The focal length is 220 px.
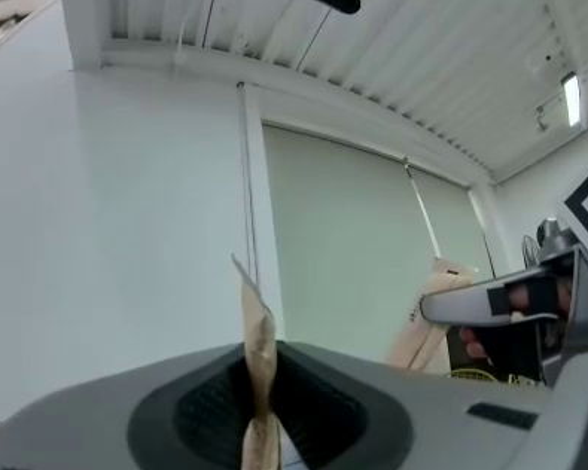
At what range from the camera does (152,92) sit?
38.63 inches

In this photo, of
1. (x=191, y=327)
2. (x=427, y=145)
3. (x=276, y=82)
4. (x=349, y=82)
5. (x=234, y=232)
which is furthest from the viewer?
(x=427, y=145)

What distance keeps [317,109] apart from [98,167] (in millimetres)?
1493

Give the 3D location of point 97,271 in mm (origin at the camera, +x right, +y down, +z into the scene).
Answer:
(-711, 136, 631)

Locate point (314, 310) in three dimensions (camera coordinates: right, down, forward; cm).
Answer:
(11.6, 40.2, 117.5)

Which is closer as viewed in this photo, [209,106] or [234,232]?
[234,232]

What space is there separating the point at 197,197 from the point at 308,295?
756 mm

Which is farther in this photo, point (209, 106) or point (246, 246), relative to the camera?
point (209, 106)

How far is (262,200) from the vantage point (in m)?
1.050

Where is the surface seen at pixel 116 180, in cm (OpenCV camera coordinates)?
(-74.2, -23.6, 76.3)

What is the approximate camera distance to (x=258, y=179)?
3.533 ft

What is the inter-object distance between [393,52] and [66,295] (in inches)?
93.16

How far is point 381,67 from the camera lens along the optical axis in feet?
4.898

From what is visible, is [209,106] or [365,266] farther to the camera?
[365,266]

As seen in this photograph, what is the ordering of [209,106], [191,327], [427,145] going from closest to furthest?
[191,327]
[209,106]
[427,145]

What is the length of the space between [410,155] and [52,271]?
284.8cm

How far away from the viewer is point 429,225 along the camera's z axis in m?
2.060

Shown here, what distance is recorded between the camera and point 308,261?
1.262m

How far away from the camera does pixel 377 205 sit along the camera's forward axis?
174.2 cm

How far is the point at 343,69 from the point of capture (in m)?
1.489

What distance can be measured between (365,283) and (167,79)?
5.788 feet

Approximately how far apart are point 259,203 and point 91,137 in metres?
0.878

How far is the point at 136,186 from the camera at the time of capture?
0.799 m
